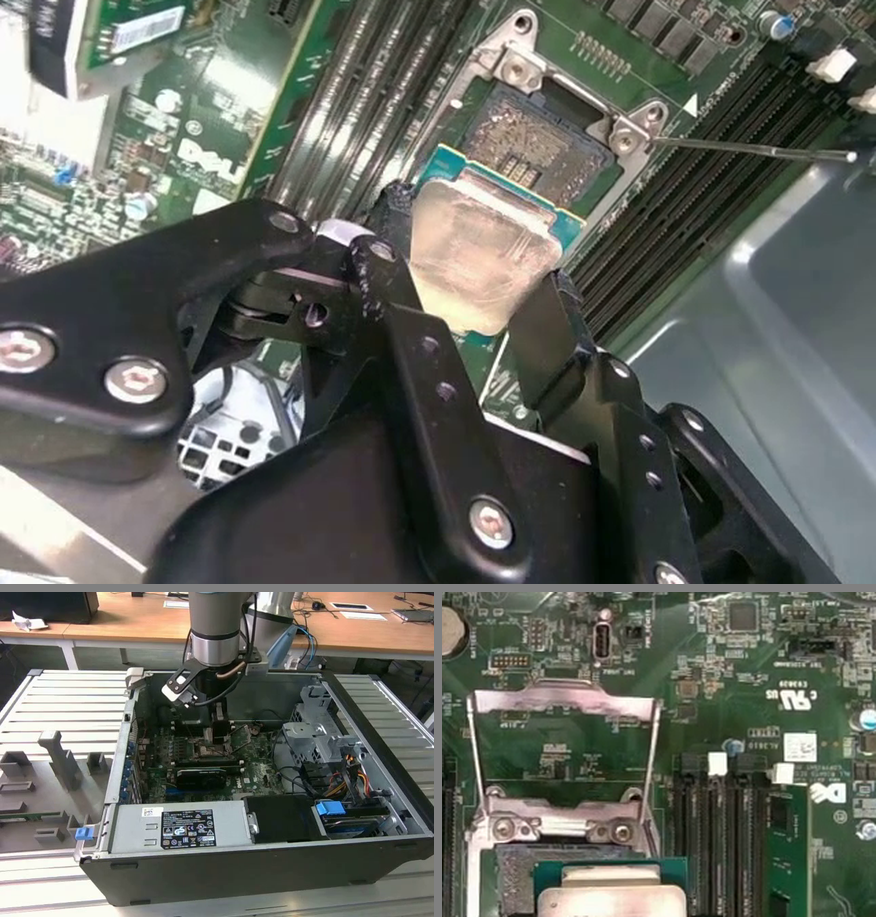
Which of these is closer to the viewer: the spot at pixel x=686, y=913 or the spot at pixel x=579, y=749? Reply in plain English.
The closer one is the spot at pixel x=686, y=913.
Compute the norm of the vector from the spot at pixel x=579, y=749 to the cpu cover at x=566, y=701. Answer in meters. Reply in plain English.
Roughly 0.020 metres.
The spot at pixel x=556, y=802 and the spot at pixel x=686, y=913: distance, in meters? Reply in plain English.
Around 0.079 metres.
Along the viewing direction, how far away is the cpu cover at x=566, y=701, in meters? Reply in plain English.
0.216 metres or so.
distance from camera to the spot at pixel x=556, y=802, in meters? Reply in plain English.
0.217 metres from the camera.
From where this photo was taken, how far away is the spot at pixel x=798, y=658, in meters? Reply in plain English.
0.230 metres.
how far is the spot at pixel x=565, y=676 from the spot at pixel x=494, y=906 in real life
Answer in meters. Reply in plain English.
0.096 metres or so.
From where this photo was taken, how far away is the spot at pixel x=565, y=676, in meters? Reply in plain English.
Estimated at 0.218 metres.
